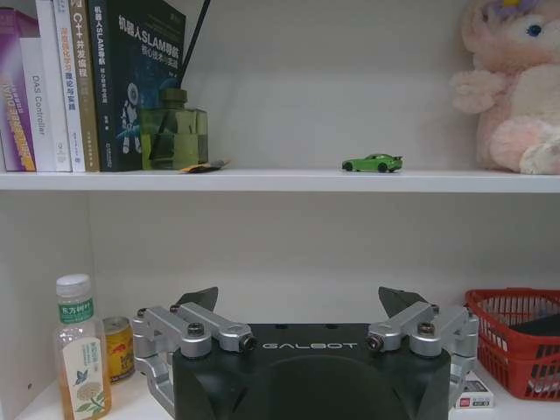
In this image, the depth of the little orange can at <117, 346> is roughly 55.4 centimetres.
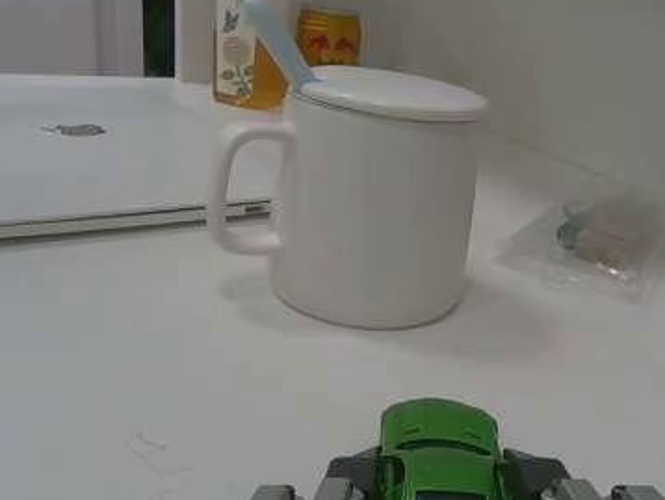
In this image, the depth of the point at <456, 305> is roughly 34.2 centimetres.
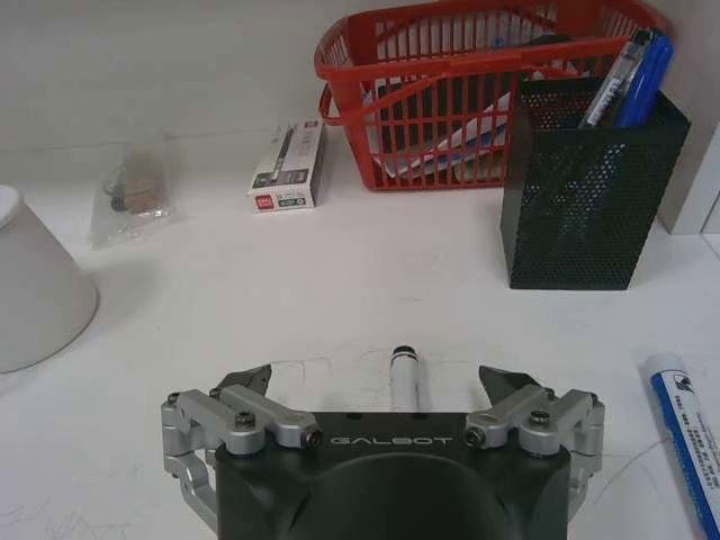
In this image, the depth of the point at <188, 48> is roughly 48.8 centimetres.
